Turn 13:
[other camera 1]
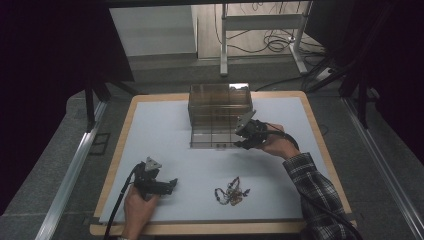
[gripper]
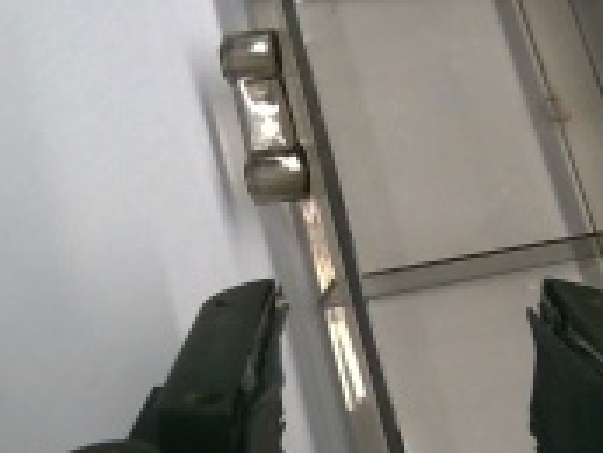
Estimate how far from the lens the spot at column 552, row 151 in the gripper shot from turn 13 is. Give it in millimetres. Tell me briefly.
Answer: Roughly 178 mm.
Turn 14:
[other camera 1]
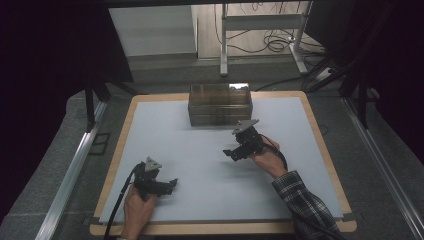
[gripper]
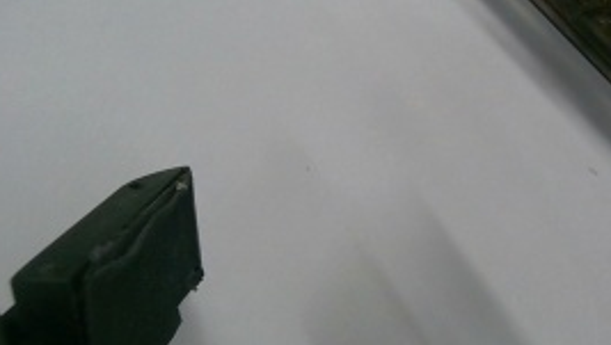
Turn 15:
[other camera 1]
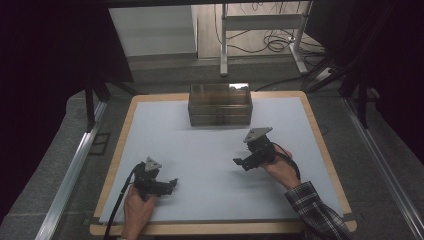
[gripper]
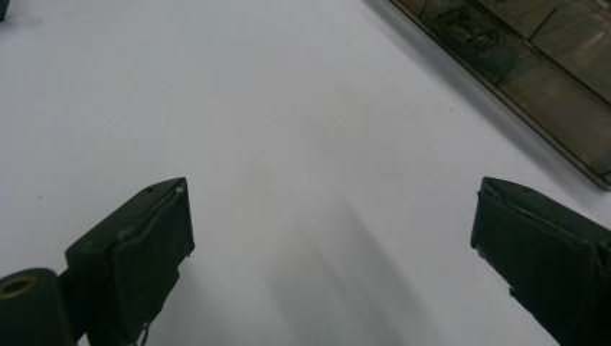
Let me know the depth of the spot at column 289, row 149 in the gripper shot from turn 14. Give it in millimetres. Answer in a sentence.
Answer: Its depth is about 159 mm.
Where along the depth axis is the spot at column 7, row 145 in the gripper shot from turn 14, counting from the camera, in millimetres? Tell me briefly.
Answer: About 162 mm.
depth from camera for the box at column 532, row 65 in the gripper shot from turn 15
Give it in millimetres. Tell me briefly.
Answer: Roughly 166 mm from the viewpoint.
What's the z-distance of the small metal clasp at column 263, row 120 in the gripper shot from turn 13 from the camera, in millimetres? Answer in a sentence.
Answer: It's about 151 mm away.
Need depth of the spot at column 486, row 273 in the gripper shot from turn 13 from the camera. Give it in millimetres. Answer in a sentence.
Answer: I'd say 164 mm.
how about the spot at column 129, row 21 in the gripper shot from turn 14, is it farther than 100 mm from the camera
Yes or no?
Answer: yes
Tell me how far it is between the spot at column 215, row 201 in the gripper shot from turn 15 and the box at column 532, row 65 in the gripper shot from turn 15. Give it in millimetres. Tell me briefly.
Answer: Somewhere around 179 mm.
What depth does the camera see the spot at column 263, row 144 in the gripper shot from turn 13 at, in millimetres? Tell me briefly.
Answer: 149 mm or so.
